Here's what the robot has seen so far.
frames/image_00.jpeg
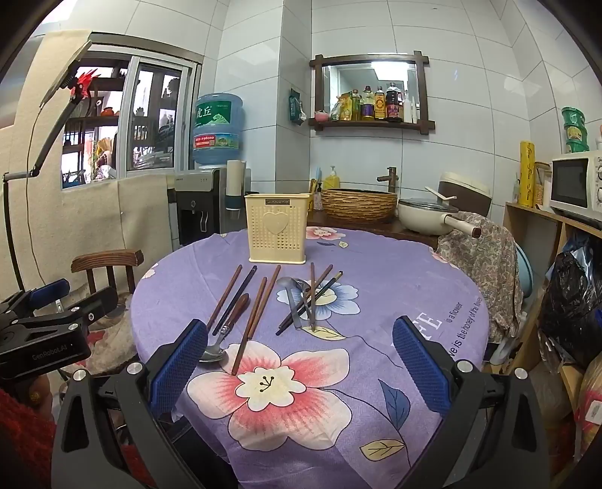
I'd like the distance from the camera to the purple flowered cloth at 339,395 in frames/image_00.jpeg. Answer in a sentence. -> The range from the camera to the purple flowered cloth at 339,395 in frames/image_00.jpeg is 18.9 cm.
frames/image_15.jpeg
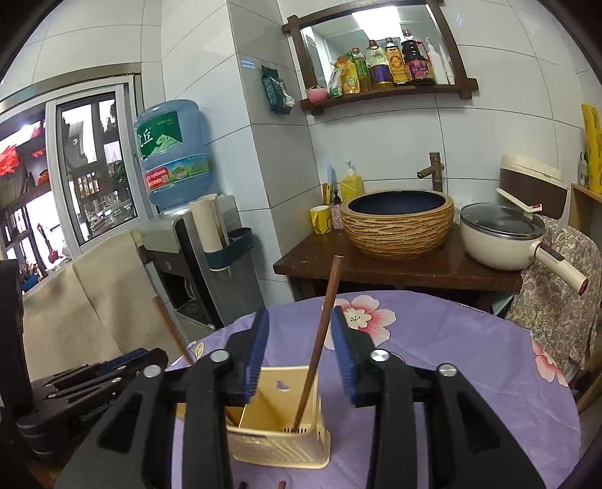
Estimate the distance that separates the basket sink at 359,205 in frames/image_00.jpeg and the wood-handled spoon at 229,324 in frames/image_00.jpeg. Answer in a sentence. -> Measured in 3D, the distance from the basket sink at 359,205 in frames/image_00.jpeg to the wood-handled spoon at 229,324 in frames/image_00.jpeg is 81.2 cm.
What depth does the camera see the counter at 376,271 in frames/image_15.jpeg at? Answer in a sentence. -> The counter at 376,271 in frames/image_15.jpeg is at a depth of 61.6 cm.
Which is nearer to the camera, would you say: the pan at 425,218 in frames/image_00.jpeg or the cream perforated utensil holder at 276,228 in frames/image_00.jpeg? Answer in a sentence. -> The nearer to the camera, of the pan at 425,218 in frames/image_00.jpeg and the cream perforated utensil holder at 276,228 in frames/image_00.jpeg, is the cream perforated utensil holder.
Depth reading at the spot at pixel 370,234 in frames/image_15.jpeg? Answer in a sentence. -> Relative to the camera, the spot at pixel 370,234 in frames/image_15.jpeg sits at a depth of 61.7 cm.
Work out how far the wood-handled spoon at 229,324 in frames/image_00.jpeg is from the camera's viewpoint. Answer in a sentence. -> The distance between the lens and the wood-handled spoon at 229,324 in frames/image_00.jpeg is 29.7 cm.
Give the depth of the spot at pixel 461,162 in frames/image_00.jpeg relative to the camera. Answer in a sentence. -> The range from the camera to the spot at pixel 461,162 in frames/image_00.jpeg is 101.6 cm.
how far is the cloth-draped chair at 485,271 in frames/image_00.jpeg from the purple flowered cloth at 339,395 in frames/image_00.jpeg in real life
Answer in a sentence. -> The segment joining the purple flowered cloth at 339,395 in frames/image_00.jpeg and the cloth-draped chair at 485,271 in frames/image_00.jpeg has a length of 89.8 cm.
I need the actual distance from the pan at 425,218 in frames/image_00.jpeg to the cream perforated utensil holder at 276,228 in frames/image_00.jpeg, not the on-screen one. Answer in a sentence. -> The distance of the pan at 425,218 in frames/image_00.jpeg from the cream perforated utensil holder at 276,228 in frames/image_00.jpeg is about 62.7 cm.
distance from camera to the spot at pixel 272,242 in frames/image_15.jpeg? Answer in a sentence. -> Relative to the camera, the spot at pixel 272,242 in frames/image_15.jpeg sits at a depth of 84.4 cm.
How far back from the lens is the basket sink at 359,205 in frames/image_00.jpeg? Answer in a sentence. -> The camera sees the basket sink at 359,205 in frames/image_00.jpeg at a depth of 96.2 cm.
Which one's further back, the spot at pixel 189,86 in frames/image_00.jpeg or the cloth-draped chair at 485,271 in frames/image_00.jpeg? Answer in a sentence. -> Of the pair the spot at pixel 189,86 in frames/image_00.jpeg and the cloth-draped chair at 485,271 in frames/image_00.jpeg, the one farther out is the spot at pixel 189,86 in frames/image_00.jpeg.
